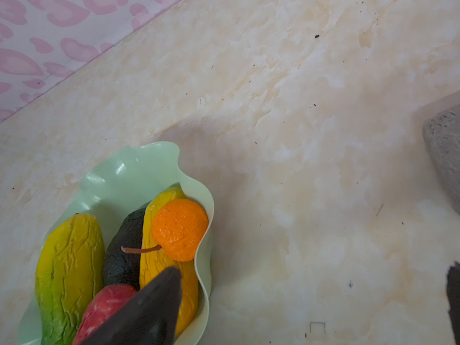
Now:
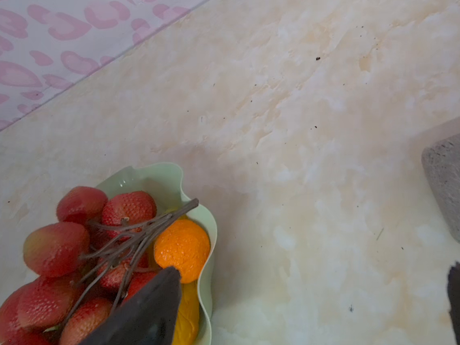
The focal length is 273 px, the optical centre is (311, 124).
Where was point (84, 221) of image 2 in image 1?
moved
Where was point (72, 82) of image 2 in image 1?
[73, 70]
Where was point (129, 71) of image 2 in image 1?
[129, 57]
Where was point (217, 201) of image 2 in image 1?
[215, 182]
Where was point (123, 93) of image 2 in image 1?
[123, 79]
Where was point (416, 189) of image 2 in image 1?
[417, 164]
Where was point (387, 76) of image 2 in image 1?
[388, 51]
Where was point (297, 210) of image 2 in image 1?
[296, 188]
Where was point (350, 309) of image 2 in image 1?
[349, 284]
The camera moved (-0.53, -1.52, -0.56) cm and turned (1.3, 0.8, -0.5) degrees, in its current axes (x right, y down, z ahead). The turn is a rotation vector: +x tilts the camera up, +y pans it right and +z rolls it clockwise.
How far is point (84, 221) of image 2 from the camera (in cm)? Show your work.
In image 1: it moved, so can't triangulate
Depth by eye: about 22.8 cm
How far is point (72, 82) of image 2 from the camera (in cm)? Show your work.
In image 1: (73, 70)
Lens distortion: small
With the camera's turn undone = (73, 70) rotated by (-1.3, -0.8, 0.5) degrees = (68, 74)
Disparity in y = 74 - 82 = -8 px, too small to triangulate
Depth by eye: about 58.1 cm
